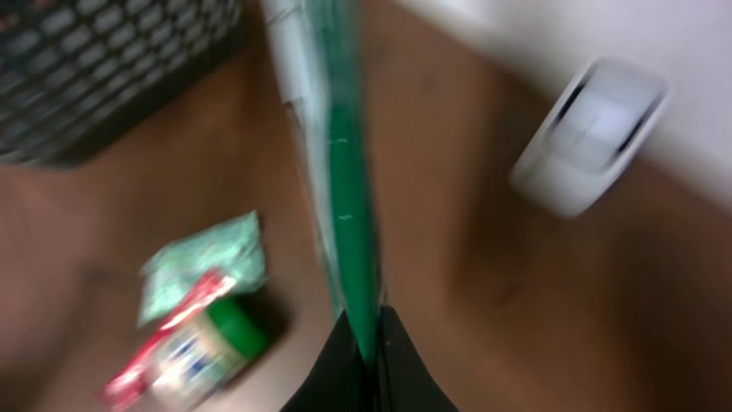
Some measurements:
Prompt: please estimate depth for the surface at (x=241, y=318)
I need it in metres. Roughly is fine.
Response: 0.34 m

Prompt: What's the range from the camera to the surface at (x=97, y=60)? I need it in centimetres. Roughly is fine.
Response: 39 cm

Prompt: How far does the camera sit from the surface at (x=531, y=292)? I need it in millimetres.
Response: 382 mm

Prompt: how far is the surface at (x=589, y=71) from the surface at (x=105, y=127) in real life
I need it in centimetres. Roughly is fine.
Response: 56 cm

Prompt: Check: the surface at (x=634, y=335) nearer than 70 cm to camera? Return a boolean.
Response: true

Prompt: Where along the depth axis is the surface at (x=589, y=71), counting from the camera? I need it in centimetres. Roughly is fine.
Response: 38 cm

